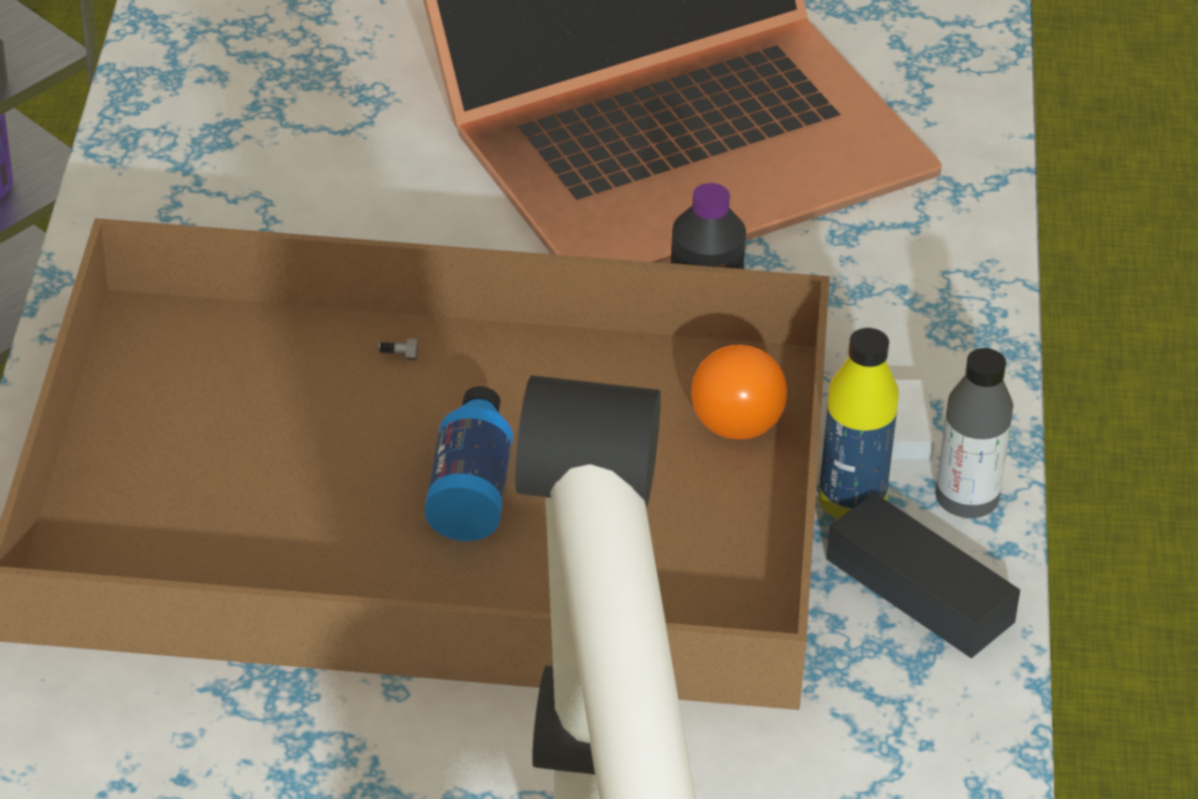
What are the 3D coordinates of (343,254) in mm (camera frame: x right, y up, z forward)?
(-207, 118, 2712)

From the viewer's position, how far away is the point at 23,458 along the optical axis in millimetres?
2515

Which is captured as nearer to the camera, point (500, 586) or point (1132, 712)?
point (500, 586)

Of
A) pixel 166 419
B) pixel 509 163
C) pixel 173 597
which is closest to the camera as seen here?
pixel 173 597

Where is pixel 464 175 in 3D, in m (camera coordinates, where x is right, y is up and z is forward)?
(-0.116, 0.194, 2.887)

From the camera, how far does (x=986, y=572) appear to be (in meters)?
2.504

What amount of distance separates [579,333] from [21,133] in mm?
1178

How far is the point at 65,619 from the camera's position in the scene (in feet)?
8.063

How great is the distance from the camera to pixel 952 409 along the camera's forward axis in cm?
254.1

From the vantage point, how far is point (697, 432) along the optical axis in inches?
104.62

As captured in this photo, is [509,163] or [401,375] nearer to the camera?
[401,375]

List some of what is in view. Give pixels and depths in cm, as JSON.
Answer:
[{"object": "block", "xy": [913, 422], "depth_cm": 264.8}, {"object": "laptop", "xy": [664, 116], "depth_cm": 293.2}]

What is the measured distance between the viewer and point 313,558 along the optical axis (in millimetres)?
2547

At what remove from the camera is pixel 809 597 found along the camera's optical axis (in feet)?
7.977

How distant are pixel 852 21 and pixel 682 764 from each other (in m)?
1.365

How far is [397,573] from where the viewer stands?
253.8cm

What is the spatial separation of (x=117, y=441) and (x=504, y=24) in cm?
54.9

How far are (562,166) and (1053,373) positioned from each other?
102.3cm
